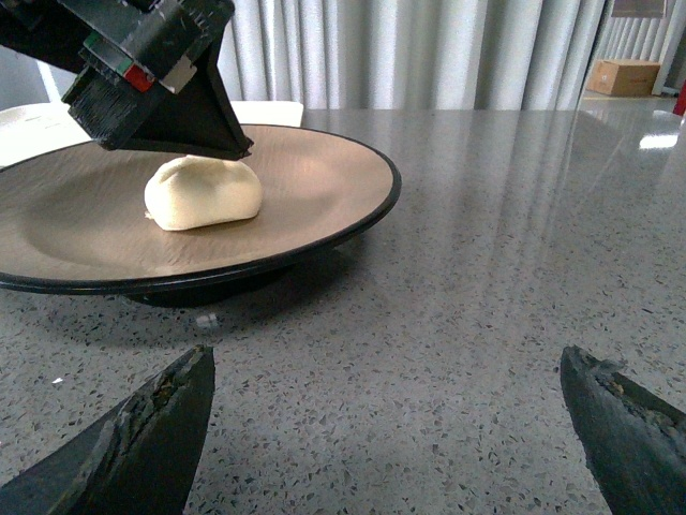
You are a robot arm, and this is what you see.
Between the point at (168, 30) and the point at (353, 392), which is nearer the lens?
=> The point at (168, 30).
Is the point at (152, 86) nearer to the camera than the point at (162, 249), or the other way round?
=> The point at (152, 86).
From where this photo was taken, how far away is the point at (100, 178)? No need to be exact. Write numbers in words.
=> Twenty-six centimetres.
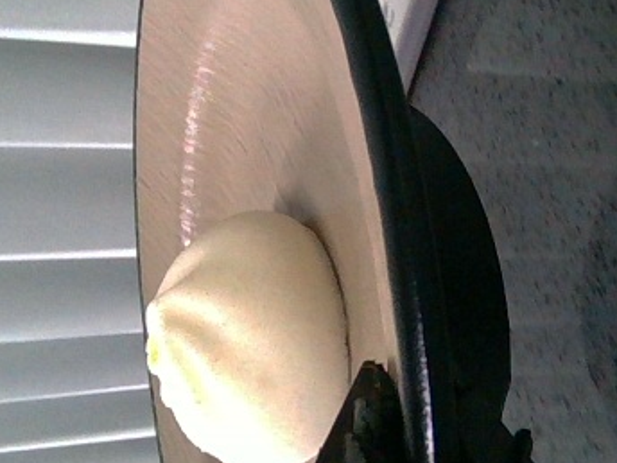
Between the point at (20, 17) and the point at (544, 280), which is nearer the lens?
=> The point at (544, 280).
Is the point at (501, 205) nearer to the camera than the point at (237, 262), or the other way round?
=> The point at (237, 262).
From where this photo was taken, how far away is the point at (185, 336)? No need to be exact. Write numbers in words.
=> Sixteen centimetres.
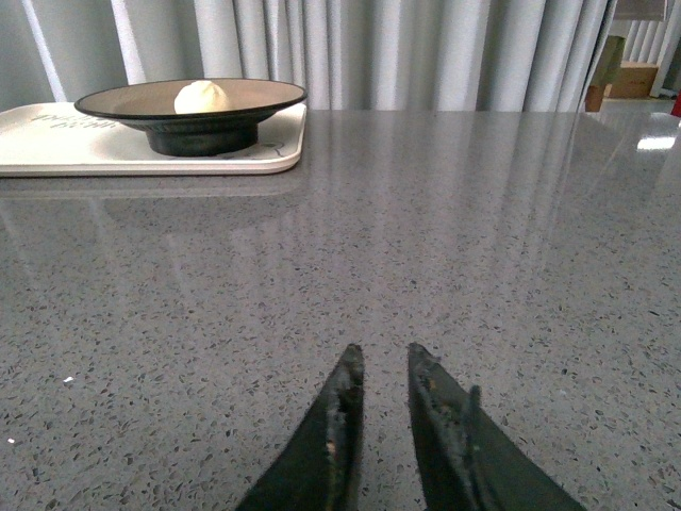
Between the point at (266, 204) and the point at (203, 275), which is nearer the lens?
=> The point at (203, 275).
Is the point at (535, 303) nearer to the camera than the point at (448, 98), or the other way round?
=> The point at (535, 303).
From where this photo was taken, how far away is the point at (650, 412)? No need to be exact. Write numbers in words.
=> Sixteen centimetres.
